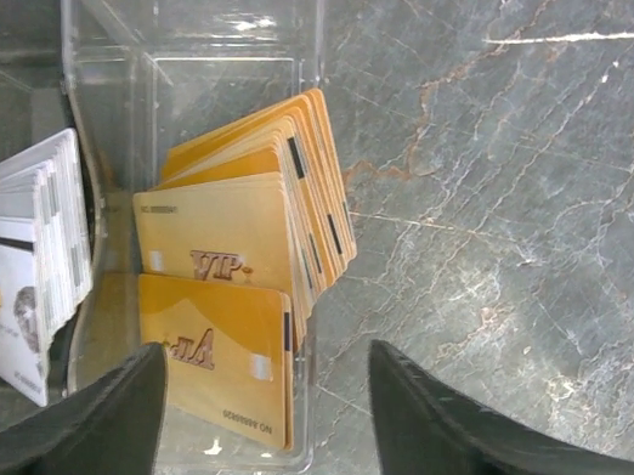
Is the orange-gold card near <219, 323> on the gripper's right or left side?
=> left
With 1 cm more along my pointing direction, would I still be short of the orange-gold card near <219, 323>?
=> Yes.
